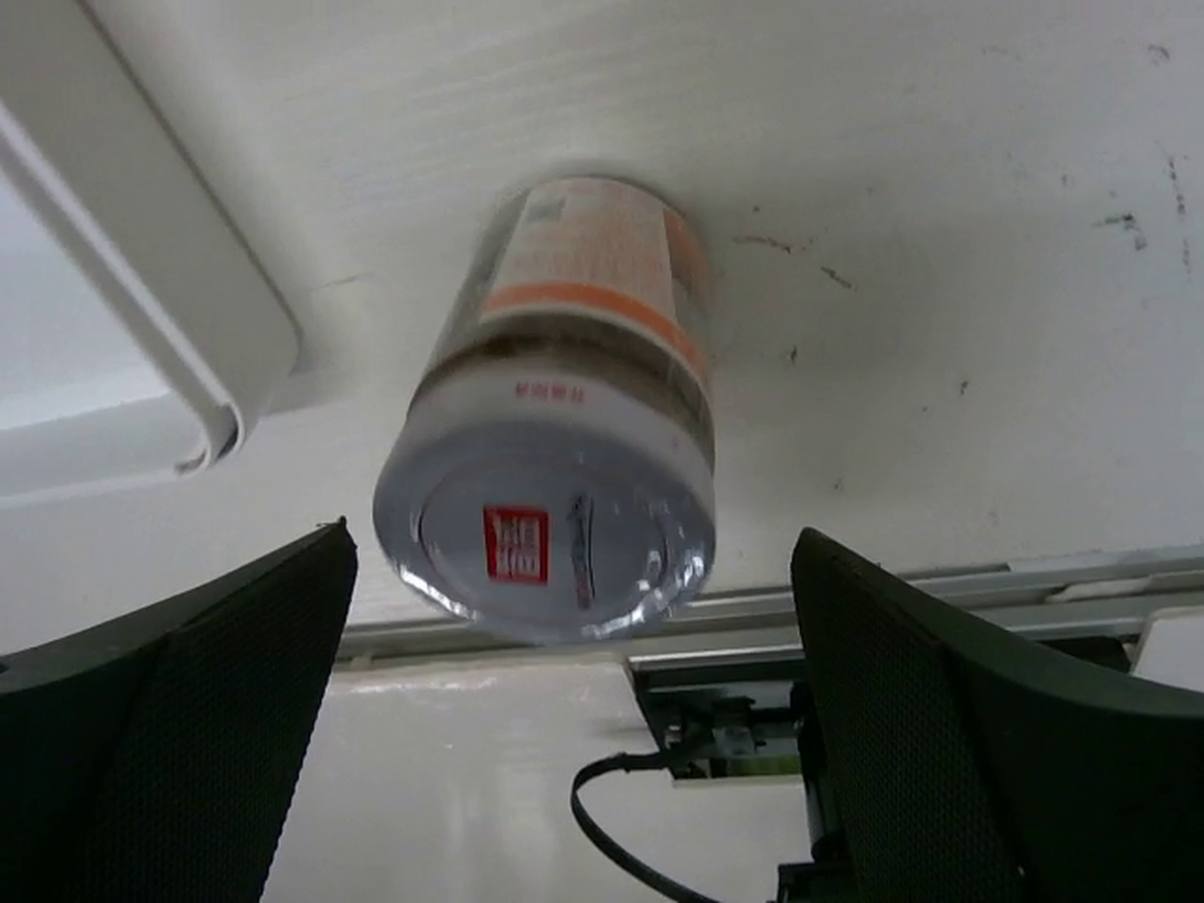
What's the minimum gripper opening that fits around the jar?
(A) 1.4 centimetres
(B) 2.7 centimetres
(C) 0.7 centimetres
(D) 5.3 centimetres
D
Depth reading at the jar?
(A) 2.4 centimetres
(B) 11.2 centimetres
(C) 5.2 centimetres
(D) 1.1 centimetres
B
